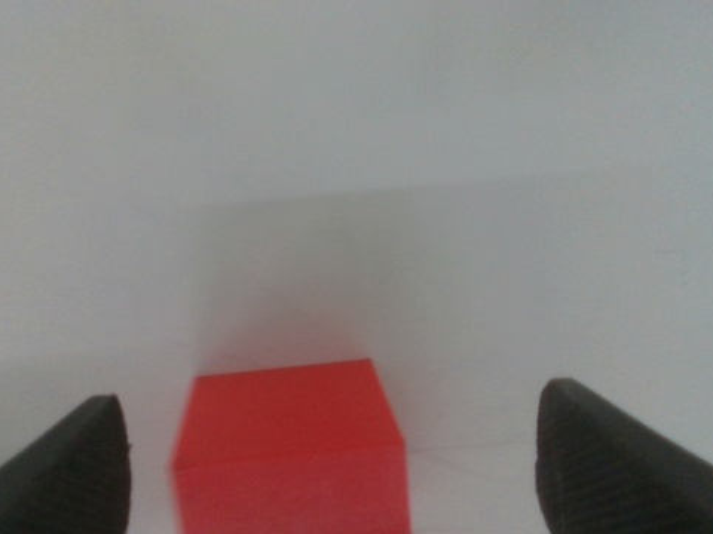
measured depth of the surface at column 73, row 445 (cm): 9.4
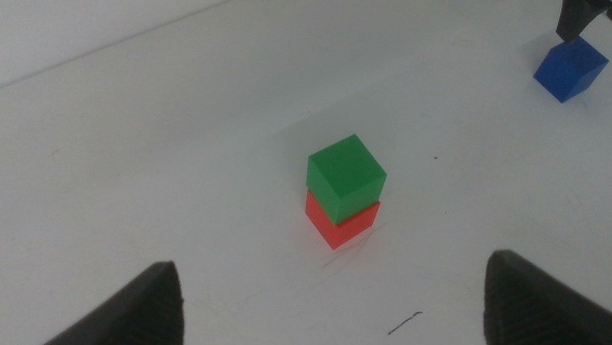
measured depth of the surface at column 341, row 52 (cm): 64.8
